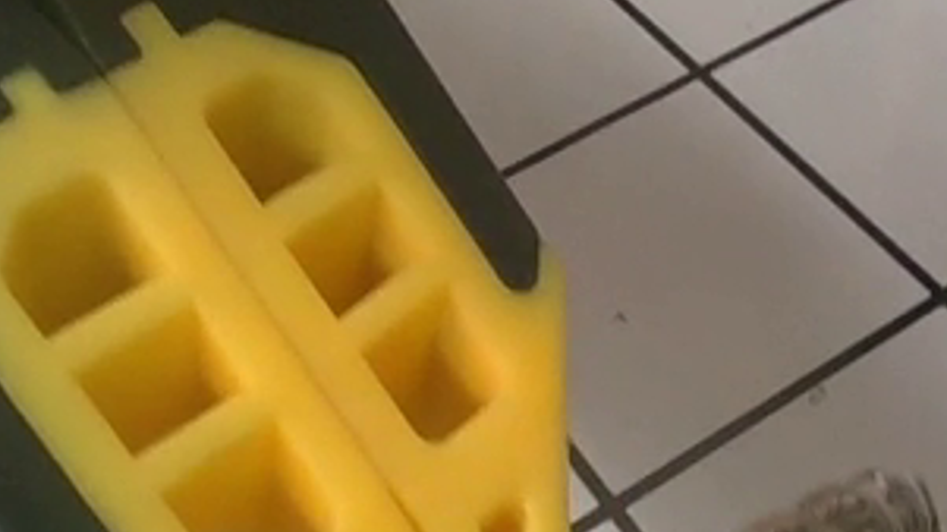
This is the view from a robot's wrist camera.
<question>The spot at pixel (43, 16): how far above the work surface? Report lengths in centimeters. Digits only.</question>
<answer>18.6</answer>
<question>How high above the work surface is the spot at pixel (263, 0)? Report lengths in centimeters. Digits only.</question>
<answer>18.2</answer>
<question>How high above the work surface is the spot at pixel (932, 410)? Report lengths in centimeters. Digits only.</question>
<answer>0.0</answer>
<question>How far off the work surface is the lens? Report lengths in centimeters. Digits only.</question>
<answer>25.2</answer>
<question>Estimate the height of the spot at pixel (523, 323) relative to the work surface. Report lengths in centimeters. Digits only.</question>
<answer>16.4</answer>
